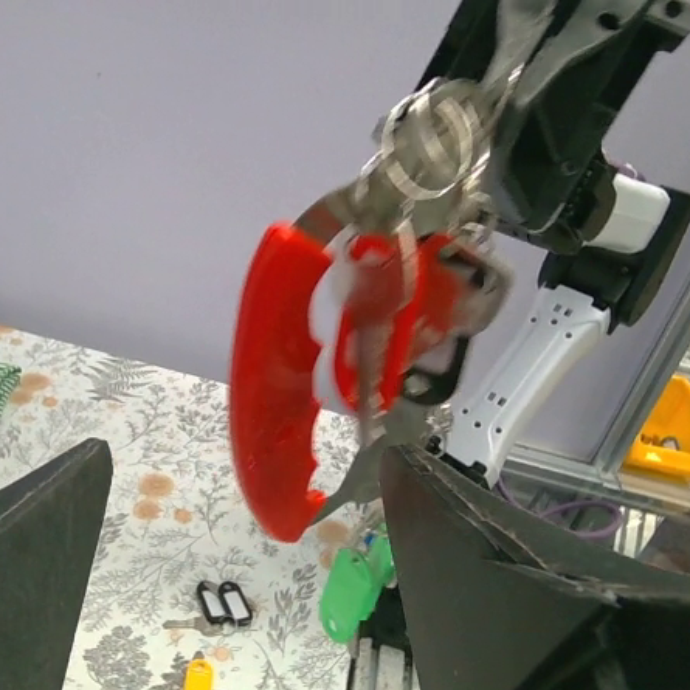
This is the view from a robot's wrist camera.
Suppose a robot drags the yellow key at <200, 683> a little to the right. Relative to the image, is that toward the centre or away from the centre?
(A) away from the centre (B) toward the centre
B
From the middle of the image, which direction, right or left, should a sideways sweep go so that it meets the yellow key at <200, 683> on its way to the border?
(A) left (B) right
A
